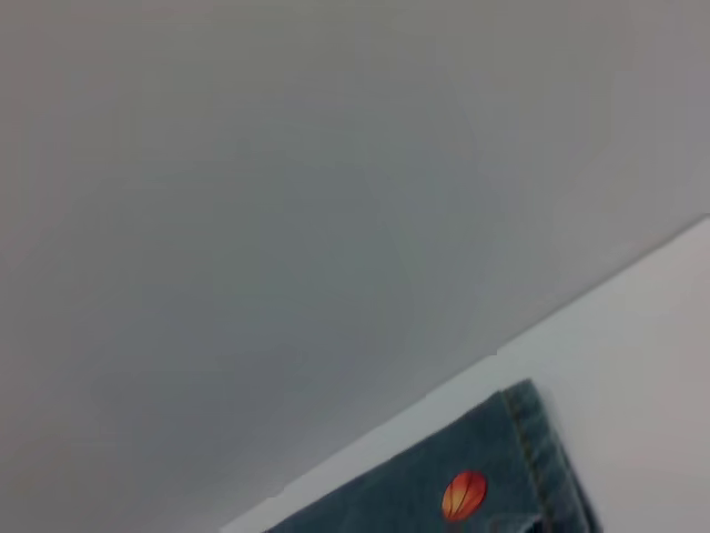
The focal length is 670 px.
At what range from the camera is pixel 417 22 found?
0.319m

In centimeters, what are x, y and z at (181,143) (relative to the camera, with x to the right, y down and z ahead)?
(-9.4, -6.5, 34.9)

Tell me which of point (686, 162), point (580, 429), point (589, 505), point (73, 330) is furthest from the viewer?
point (73, 330)

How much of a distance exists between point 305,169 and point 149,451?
23.9cm

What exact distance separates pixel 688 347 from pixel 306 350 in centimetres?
21.5

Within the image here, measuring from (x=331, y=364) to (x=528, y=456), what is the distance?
150 millimetres

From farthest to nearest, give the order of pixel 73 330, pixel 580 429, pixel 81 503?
pixel 81 503 → pixel 73 330 → pixel 580 429

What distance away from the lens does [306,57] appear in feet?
1.071

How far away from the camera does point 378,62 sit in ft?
1.077

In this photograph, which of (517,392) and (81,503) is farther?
(81,503)

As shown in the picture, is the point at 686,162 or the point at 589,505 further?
the point at 686,162

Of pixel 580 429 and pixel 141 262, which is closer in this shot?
pixel 580 429

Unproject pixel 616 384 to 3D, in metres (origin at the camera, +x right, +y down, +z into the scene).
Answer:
(0.119, 0.054, 0.318)

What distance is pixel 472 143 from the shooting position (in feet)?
1.151

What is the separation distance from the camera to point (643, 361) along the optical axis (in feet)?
1.041

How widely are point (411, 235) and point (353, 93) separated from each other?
0.285 ft

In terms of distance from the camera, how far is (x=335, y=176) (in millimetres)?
359

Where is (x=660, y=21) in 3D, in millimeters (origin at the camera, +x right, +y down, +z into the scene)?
(141, -117, 321)

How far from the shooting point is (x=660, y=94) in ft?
1.113

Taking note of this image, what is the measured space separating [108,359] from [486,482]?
0.244m

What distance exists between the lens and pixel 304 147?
350 mm

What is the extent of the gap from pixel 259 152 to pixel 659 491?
241mm

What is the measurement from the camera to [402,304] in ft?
1.317
